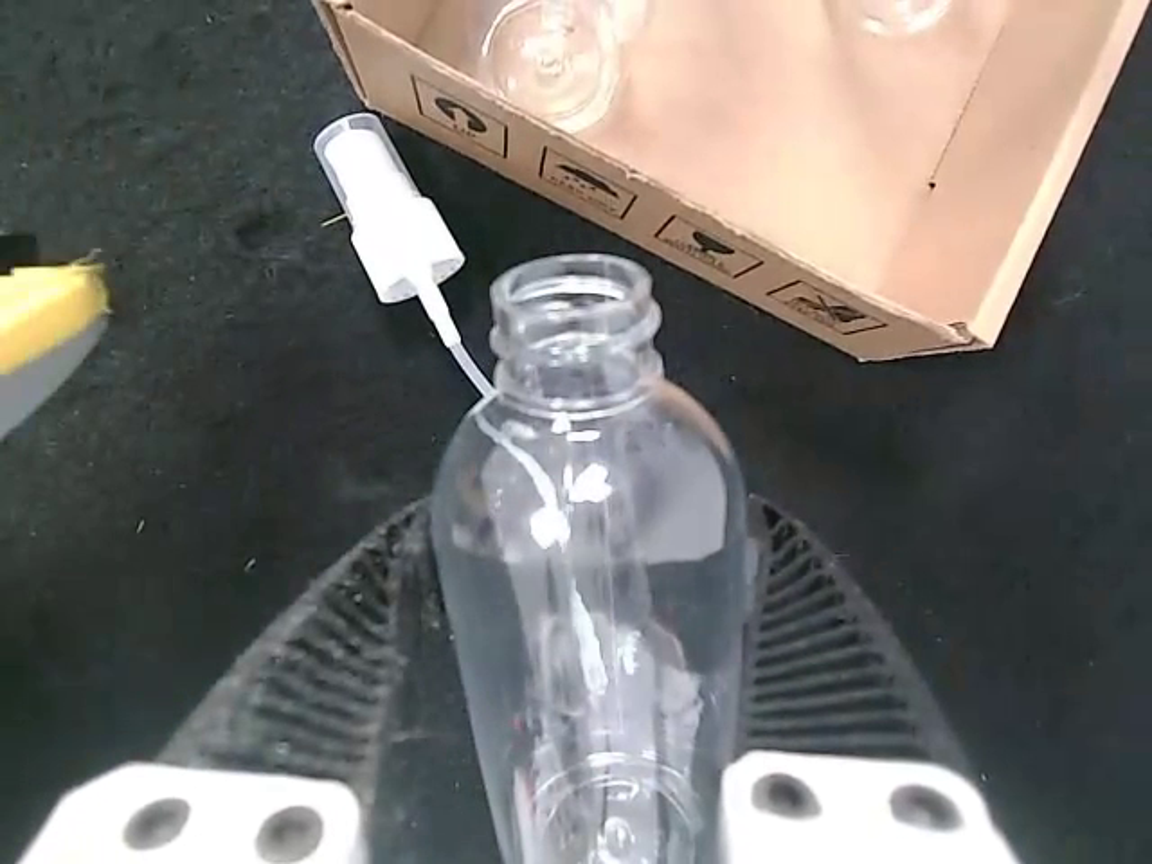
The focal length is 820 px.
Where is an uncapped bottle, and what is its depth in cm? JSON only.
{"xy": [584, 467], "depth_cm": 10.9}
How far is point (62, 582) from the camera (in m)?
0.209
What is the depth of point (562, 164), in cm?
18.3
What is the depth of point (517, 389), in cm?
11.1
